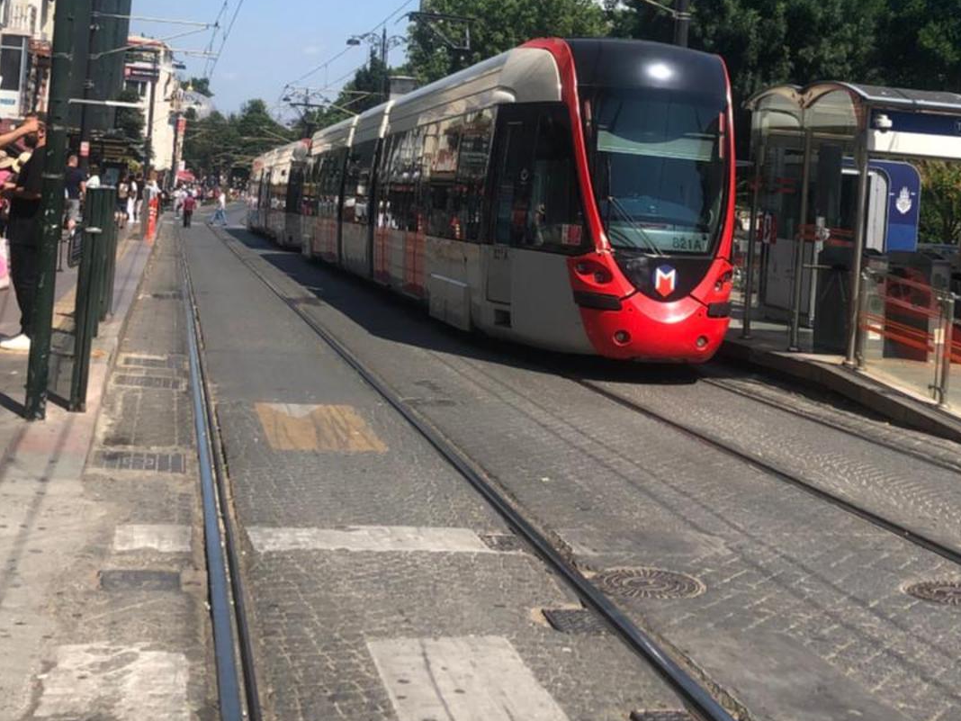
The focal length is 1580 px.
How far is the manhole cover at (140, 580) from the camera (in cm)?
689.8
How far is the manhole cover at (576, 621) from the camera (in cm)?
662.5
